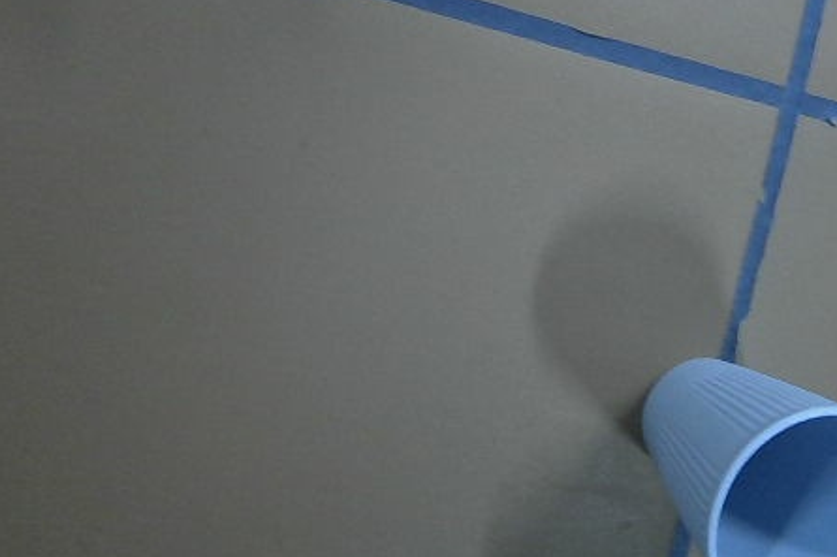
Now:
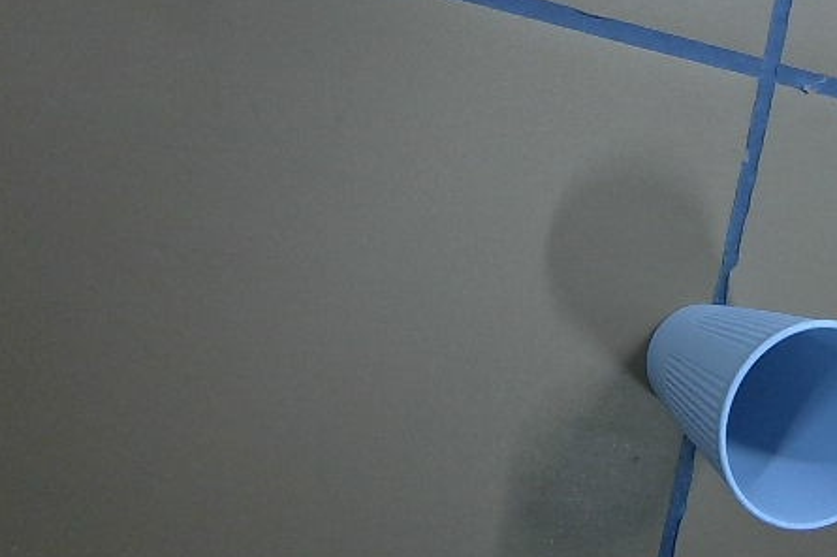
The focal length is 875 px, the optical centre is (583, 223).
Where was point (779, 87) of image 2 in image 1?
[803, 119]
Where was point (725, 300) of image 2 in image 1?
[733, 355]
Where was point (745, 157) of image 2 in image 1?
[761, 196]
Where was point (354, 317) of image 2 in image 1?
[314, 365]
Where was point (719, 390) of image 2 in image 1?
[712, 480]
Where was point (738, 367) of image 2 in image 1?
[734, 457]
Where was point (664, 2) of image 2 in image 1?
[675, 22]
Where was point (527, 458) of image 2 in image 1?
[504, 522]
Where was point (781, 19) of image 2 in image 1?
[808, 42]
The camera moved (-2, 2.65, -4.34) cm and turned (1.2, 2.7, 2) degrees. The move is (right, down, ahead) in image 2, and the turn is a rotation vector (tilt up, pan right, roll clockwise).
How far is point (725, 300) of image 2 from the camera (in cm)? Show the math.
Match in image 1: (733, 355)
Lens distortion: small
Without the rotation = (733, 355) rotated by (-1.2, -2.7, -2) degrees = (696, 368)
Shift in y = 368 - 300 = 68 px
Pixels from centre = 368 - 223 = 145 px
Depth = (focal length * move down - pixels from centre * move ahead) / shift = (875 * 2.65 - 145 * (-4.34)) / 68 = (2318.75 - (-629.3)) / 68 = 2948.05 / 68 = 43.4 cm
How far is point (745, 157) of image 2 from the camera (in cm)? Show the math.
Match in image 1: (761, 196)
Lens distortion: small
Without the rotation = (761, 196) rotated by (-1.2, -2.7, -2) degrees = (718, 209)
Shift in y = 209 - 157 = 52 px
Pixels from centre = 209 - 223 = -14 px
Depth = (focal length * move down - pixels from centre * move ahead) / shift = (875 * 2.65 - (-14) * (-4.34)) / 52 = (2318.75 - 60.76) / 52 = 2257.99 / 52 = 43.4 cm
